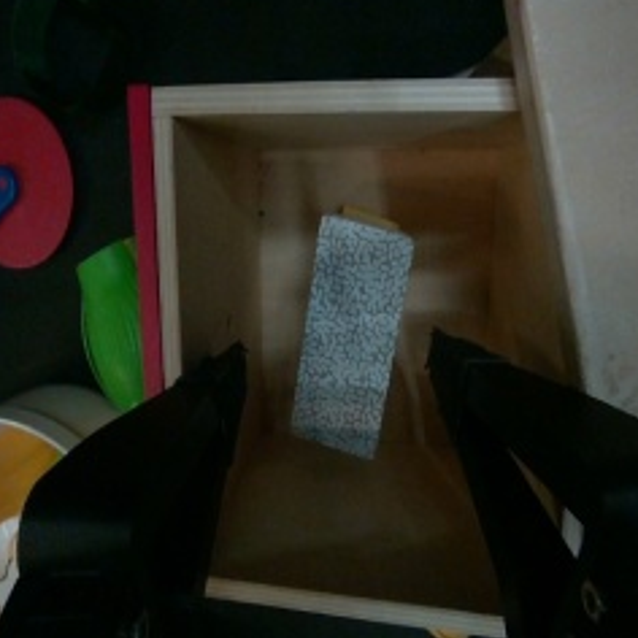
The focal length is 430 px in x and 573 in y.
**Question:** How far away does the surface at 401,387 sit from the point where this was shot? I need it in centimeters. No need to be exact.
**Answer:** 20 cm

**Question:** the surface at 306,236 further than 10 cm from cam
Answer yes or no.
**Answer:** yes

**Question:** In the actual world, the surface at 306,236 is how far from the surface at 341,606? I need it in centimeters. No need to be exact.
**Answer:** 12 cm

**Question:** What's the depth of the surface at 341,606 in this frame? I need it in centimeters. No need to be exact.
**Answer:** 13 cm

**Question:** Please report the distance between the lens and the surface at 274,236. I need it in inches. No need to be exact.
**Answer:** 8 in

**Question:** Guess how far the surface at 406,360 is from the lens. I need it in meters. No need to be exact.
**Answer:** 0.20 m

